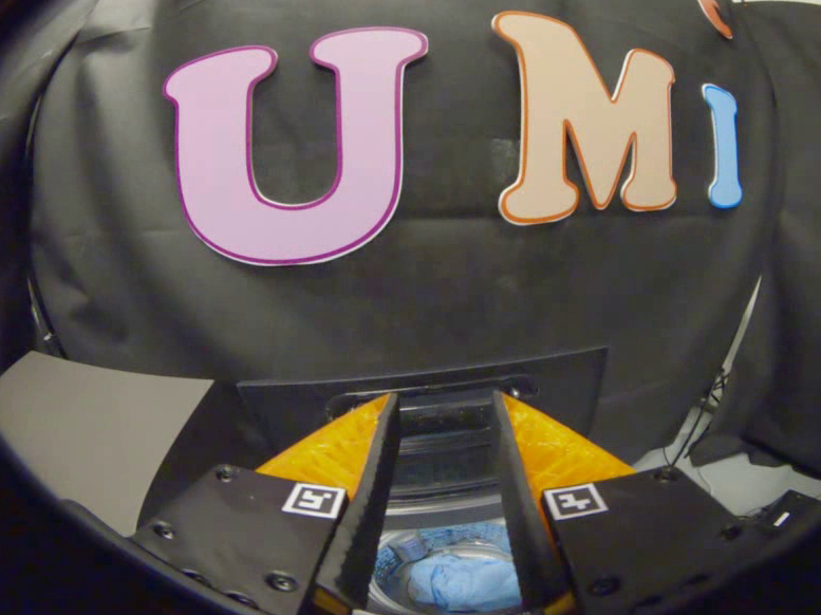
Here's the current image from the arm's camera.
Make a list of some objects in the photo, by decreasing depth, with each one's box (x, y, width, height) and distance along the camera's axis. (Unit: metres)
blue letter I: [702, 83, 41, 125], 0.515 m
purple letter U: [164, 27, 264, 238], 0.270 m

